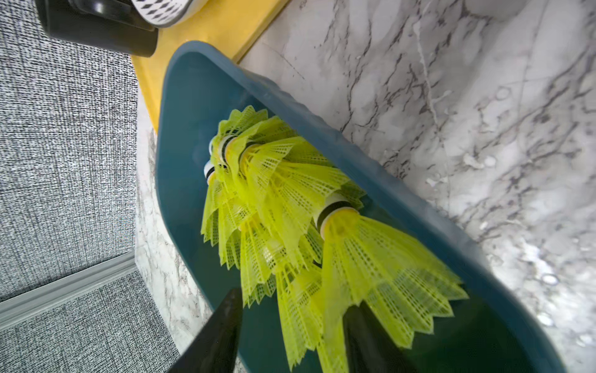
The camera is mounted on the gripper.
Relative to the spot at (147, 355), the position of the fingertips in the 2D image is higher.
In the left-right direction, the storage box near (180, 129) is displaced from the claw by 10.0 cm to the left.
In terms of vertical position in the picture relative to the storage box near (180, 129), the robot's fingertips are further down.
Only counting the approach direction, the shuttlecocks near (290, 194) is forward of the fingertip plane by 4.1 cm.
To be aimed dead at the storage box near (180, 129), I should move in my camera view up.
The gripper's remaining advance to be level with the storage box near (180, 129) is 12.2 cm.
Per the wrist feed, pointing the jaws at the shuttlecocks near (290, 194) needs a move up.
